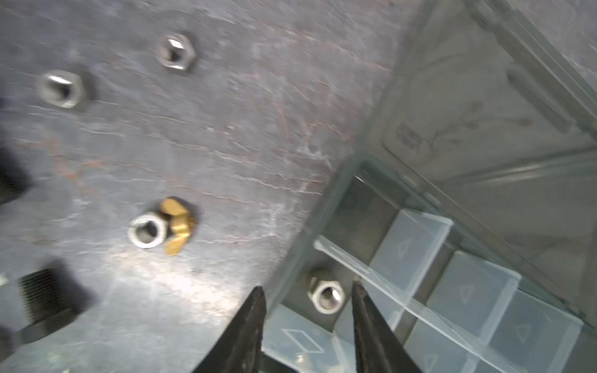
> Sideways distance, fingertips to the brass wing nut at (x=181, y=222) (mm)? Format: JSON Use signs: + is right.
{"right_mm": -97}
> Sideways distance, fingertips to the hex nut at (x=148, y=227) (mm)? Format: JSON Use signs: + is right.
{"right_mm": -127}
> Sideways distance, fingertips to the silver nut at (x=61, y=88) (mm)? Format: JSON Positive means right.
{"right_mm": -183}
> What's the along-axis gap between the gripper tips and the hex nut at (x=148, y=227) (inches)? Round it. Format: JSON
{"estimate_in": 3}
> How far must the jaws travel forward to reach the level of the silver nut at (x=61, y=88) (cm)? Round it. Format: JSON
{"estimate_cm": 10}
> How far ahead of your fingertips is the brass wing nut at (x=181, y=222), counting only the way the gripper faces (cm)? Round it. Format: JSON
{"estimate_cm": 7}
